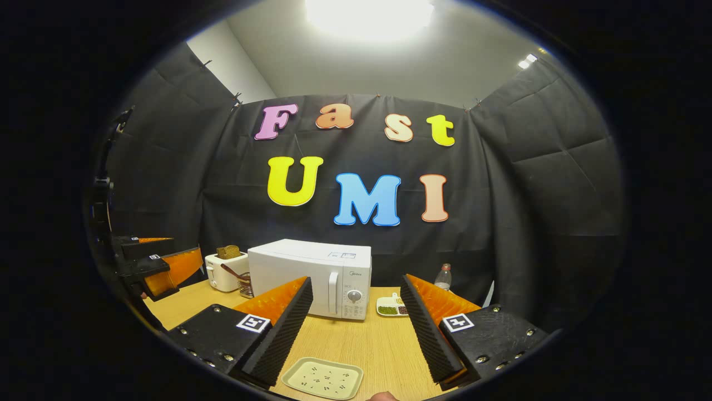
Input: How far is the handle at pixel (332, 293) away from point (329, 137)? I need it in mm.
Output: 921 millimetres
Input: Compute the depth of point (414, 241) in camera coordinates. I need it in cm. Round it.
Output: 90 centimetres
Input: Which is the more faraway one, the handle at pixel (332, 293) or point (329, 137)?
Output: Point (329, 137)
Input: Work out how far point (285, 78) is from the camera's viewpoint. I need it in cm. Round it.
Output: 182 centimetres
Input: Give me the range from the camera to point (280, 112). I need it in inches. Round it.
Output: 40 inches
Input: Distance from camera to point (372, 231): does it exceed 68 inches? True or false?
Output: False
